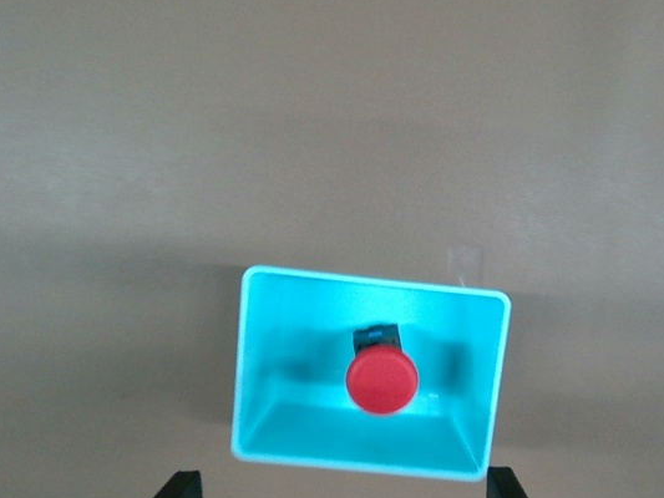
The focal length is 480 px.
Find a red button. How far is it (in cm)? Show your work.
Position in the image: (380, 376)
Endpoints: (356, 355), (405, 403)
Size in the image = √((405 - 356)² + (403 - 355)²) = 69 px
Actual size ≈ 3.6 cm
Distance from the camera = focal length · actual size / size in the image = 480 · 3.6 / 69 = 25.0 cm
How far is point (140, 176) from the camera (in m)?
0.312
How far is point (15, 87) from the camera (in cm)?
30.3
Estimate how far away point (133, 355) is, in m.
0.327
